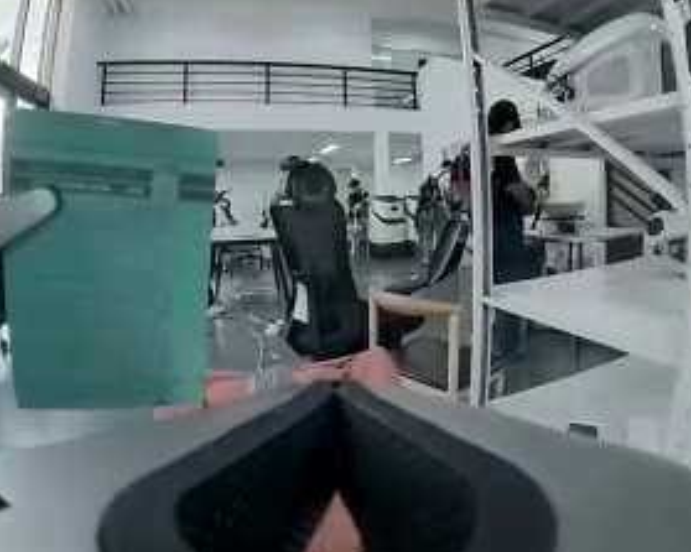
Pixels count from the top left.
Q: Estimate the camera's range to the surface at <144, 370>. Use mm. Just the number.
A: 297
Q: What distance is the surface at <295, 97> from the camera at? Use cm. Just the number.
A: 612.3
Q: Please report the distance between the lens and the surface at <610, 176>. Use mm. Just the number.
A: 3918
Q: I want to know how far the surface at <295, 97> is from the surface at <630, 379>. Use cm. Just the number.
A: 641.1
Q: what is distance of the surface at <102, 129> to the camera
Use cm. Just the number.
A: 23.4
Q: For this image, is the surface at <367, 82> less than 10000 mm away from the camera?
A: Yes
